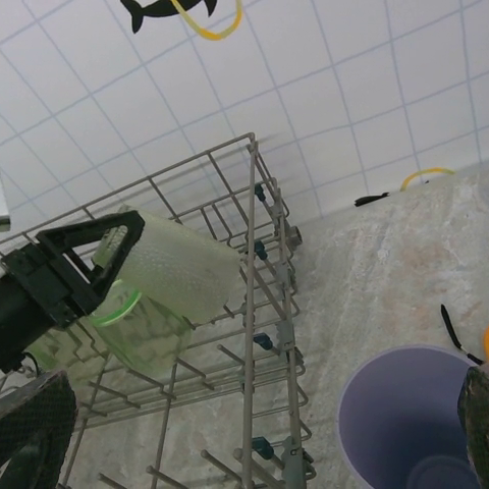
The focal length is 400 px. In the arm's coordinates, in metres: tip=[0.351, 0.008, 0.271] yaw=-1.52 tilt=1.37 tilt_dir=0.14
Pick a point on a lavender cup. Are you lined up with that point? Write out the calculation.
Lavender cup: at (406, 423)
Where the gripper would land if lowered vertically: below the picture
Offset right in the picture ≈ 0.015 m
Offset up in the picture ≈ 0.085 m
Picture right, in the arm's axes = (cos(yaw), sin(yaw)) = (cos(-1.52), sin(-1.52)) = (0.051, -0.999)
Picture up, in the arm's axes = (-sin(yaw), cos(yaw)) = (0.999, 0.051)
Move = offset right × picture right + offset up × picture up = 0.015 × (0.051, -0.999) + 0.085 × (0.999, 0.051) = (0.086, -0.011) m
New position = tip + move = (0.351, 0.008) + (0.086, -0.011) = (0.437, -0.003) m
Distance to move = √(0.086² + (-0.011)²) = 0.087 m
Lined up (within 0.02 m)? 0.087 ≥ 0.02, so no
